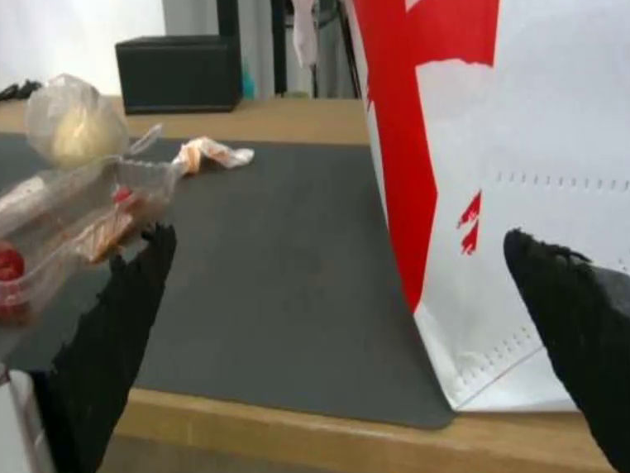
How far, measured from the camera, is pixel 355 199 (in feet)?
1.453

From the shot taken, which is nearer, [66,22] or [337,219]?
[337,219]

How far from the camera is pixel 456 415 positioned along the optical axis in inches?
8.78

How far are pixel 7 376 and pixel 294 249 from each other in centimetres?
29.8

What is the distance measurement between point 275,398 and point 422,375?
3.56 inches

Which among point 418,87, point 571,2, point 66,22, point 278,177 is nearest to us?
point 571,2

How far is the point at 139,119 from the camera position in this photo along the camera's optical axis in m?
0.715

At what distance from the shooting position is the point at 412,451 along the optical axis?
0.218m

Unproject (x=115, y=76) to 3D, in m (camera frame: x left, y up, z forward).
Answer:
(0.448, 0.269, 0.890)

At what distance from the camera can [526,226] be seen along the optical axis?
7.33 inches

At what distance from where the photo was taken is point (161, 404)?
23.6cm

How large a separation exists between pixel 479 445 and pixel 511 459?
0.052 ft

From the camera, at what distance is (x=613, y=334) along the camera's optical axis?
8.5 cm

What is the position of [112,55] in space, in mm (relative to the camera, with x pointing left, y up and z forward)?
(448, 299, 875)

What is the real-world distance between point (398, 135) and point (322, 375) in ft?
0.386

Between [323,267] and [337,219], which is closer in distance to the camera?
[323,267]

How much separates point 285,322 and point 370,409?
0.083 meters

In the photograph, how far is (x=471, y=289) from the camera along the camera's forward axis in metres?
0.201

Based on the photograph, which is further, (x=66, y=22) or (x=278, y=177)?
(x=66, y=22)

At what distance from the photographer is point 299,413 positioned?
0.230m

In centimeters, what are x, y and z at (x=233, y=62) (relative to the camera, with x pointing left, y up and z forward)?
(15.3, 24.5, 74.9)

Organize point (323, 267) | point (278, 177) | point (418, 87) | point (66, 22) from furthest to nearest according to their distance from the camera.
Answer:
point (66, 22), point (278, 177), point (323, 267), point (418, 87)

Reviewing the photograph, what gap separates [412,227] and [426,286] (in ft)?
0.084
